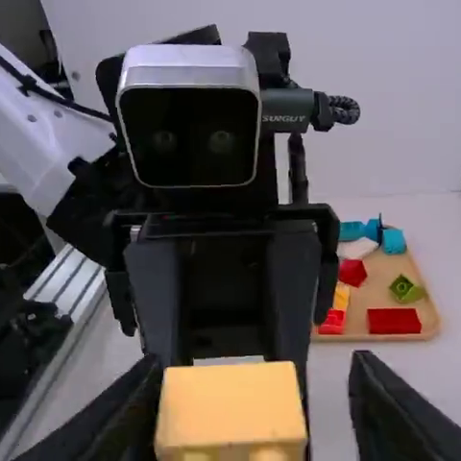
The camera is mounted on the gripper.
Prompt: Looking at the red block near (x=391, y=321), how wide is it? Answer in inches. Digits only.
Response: 1.4

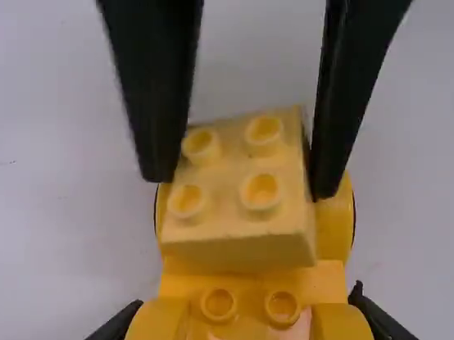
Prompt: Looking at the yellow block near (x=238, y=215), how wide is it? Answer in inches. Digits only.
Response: 1.2

